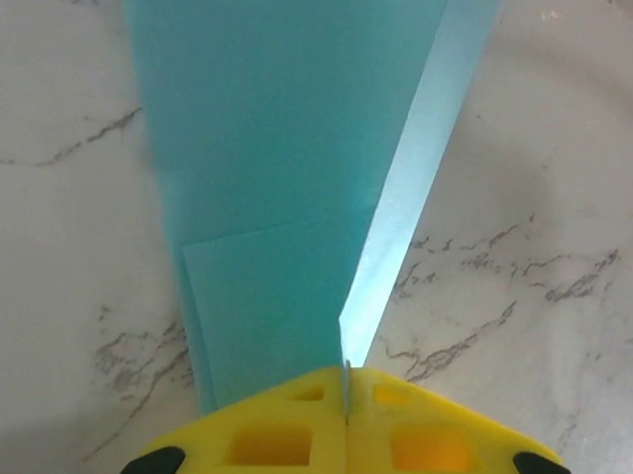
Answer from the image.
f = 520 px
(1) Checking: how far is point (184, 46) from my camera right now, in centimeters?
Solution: 9.2 centimeters.
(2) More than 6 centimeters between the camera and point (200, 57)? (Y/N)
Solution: Y.
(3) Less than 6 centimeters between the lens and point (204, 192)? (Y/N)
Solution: N.
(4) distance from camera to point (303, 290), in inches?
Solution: 3.8 inches.
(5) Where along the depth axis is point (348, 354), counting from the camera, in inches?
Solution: 3.9 inches.
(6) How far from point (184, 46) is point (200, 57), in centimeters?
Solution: 0.3 centimeters.
